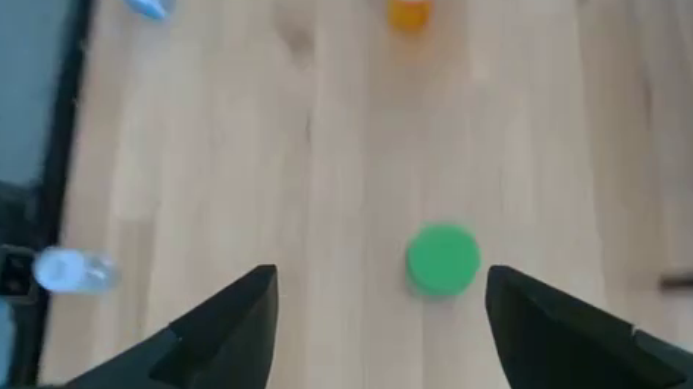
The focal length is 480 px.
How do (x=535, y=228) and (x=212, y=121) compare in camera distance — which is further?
(x=212, y=121)

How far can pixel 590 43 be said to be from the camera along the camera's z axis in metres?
0.430

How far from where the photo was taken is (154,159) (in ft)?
1.448

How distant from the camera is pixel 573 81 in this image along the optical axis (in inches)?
16.63

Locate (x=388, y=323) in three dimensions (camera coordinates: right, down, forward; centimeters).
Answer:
(3.4, 10.5, 38.5)

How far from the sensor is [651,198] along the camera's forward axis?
1.279ft

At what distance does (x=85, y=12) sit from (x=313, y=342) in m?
0.414

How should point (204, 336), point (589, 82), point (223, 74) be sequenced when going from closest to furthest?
point (204, 336), point (589, 82), point (223, 74)

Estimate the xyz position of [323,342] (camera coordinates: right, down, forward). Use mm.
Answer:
(-19, 122, 385)

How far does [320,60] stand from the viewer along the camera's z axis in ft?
1.481

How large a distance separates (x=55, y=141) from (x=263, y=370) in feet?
1.498

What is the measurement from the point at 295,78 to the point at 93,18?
0.234 metres

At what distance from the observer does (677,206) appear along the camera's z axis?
1.268 feet

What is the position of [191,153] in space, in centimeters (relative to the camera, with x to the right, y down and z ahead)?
(-14.5, -3.8, 44.0)

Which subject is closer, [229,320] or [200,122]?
[229,320]

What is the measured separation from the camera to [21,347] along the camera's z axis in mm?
402

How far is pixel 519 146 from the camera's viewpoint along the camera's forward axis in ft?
1.353

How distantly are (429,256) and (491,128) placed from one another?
169mm

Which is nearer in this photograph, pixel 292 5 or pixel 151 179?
pixel 151 179

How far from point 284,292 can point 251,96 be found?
0.615ft

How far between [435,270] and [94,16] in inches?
17.35

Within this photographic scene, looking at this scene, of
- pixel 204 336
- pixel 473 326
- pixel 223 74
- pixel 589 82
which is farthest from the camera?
pixel 223 74

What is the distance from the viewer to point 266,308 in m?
0.092
